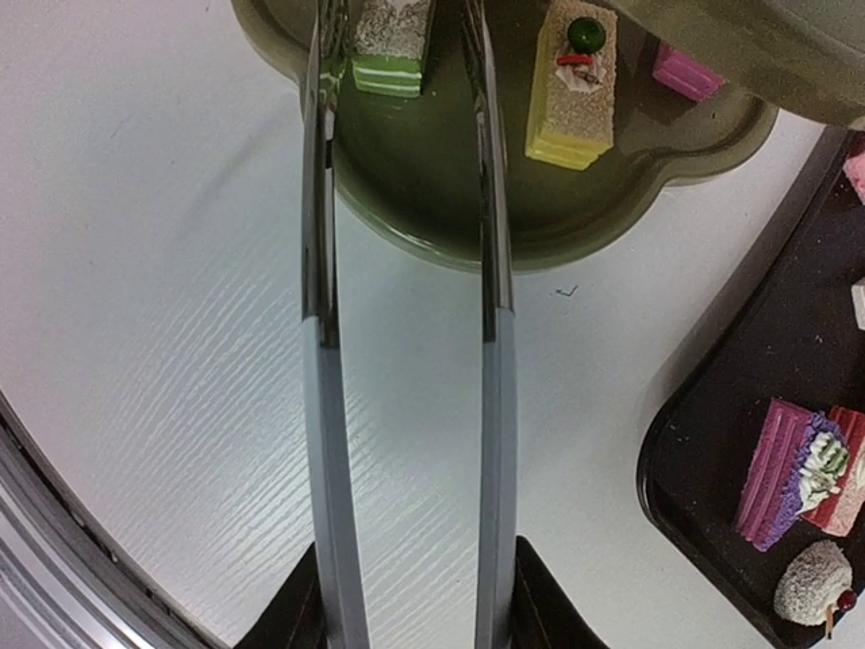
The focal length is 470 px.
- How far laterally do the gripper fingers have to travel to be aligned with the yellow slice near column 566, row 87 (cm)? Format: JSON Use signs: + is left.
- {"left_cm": -5.4}
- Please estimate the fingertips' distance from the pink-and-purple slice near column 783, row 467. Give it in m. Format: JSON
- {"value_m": 0.191}
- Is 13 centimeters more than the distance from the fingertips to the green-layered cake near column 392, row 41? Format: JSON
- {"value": false}
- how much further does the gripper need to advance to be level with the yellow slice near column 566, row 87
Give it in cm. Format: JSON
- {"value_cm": 10.9}
